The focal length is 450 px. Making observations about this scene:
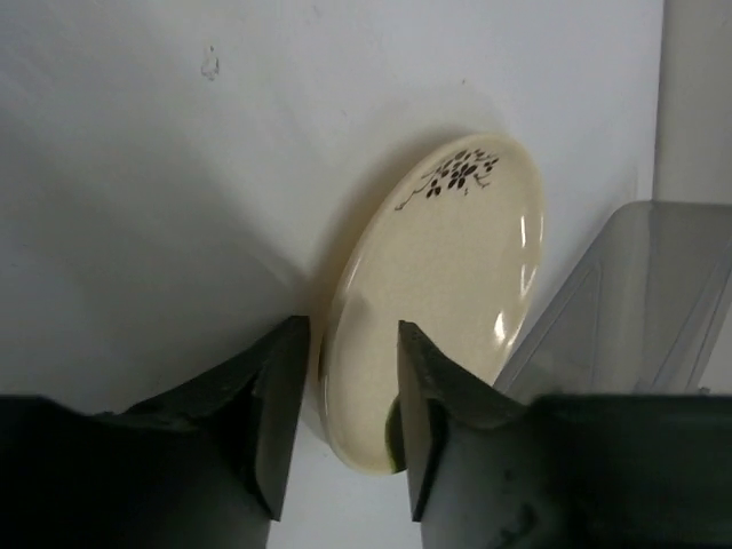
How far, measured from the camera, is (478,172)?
184 millimetres

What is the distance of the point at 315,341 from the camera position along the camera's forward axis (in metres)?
0.159

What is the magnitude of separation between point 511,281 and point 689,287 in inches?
4.59

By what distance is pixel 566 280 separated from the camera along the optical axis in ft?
1.070

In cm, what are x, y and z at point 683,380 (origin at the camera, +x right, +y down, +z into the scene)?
(16.6, 5.3, 23.3)

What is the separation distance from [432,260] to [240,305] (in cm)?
8.5

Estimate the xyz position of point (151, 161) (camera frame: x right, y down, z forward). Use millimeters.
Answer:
(-49, -27, 102)

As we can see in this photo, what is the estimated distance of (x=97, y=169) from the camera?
95 mm

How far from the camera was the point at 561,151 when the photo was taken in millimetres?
258

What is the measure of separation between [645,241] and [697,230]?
0.099 ft

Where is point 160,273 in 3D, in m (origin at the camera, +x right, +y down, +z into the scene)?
(-0.052, -0.001, 0.112)

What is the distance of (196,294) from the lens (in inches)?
4.78

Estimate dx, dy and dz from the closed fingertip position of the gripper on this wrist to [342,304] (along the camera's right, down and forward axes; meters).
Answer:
(-0.002, -0.008, 0.002)

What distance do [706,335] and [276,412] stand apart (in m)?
0.254

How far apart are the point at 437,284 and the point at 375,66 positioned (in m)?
0.091

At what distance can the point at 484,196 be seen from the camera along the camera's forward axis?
7.73 inches

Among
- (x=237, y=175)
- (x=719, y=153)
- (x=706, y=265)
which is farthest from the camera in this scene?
(x=719, y=153)

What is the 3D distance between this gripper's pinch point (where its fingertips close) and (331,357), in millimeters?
13

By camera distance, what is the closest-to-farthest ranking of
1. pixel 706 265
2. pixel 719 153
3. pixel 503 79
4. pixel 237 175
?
pixel 237 175 < pixel 503 79 < pixel 706 265 < pixel 719 153

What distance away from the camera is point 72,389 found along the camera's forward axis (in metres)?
0.106

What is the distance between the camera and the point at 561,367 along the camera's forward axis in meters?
0.268

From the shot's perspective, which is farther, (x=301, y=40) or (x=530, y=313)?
(x=530, y=313)

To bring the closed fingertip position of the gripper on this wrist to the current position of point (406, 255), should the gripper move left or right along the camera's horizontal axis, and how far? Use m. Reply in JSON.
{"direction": "right", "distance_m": 0.022}

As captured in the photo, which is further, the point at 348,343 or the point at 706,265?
the point at 706,265

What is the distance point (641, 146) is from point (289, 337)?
1.194 ft

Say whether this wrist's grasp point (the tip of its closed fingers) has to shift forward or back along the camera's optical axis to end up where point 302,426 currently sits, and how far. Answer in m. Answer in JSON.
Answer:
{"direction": "forward", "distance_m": 0.021}

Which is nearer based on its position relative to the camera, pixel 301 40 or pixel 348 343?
pixel 301 40
